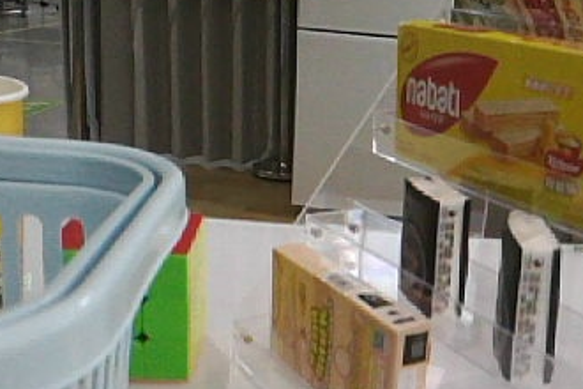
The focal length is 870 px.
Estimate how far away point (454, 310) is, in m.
0.51
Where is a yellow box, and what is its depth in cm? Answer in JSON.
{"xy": [543, 124], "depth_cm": 48.3}
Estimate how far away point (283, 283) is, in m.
0.58
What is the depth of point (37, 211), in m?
0.40
